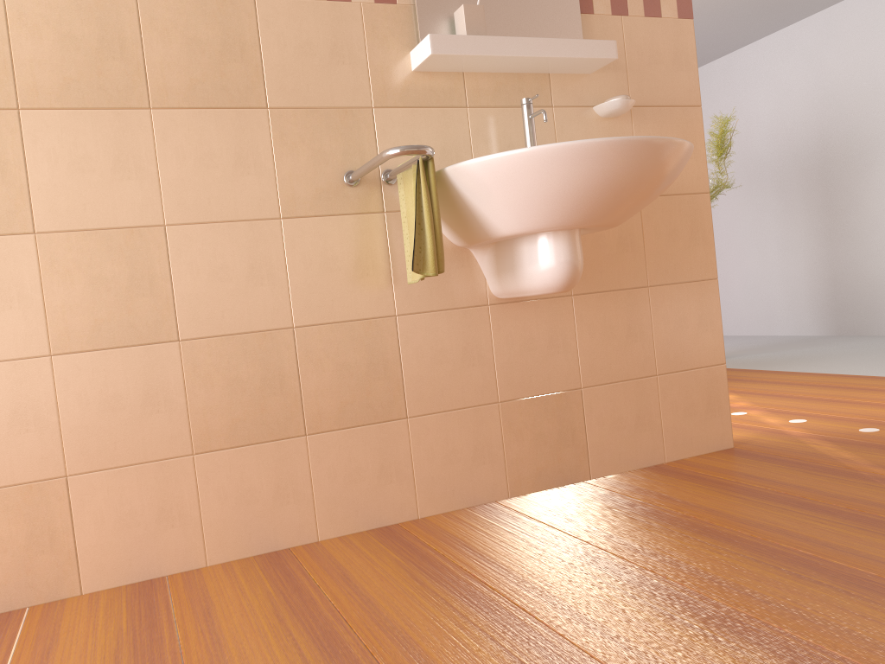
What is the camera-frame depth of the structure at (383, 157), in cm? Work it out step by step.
Edge pixels: (350, 186), (424, 145)
True size across the view ~ 19.8 cm
Size in pixels = sqrt((424 - 350)**2 + (186 - 145)**2) = 85 px
Focal length ~ 770 px
Distance = focal length * true size / size in pixels = 770 * 19.8 / 85 = 179.4 cm
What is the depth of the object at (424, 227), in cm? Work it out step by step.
Edge pixels: (421, 157), (433, 276)
True size across the view ~ 28.5 cm
Size in pixels = sqrt((433 - 421)**2 + (276 - 157)**2) = 120 px
Distance = focal length * true size / size in pixels = 770 * 28.5 / 120 = 182.9 cm
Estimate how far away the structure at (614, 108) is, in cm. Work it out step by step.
Edge pixels: (596, 113), (634, 100)
True size across the view ~ 11.6 cm
Size in pixels = sqrt((634 - 596)**2 + (113 - 100)**2) = 40 px
Distance = focal length * true size / size in pixels = 770 * 11.6 / 40 = 223.3 cm
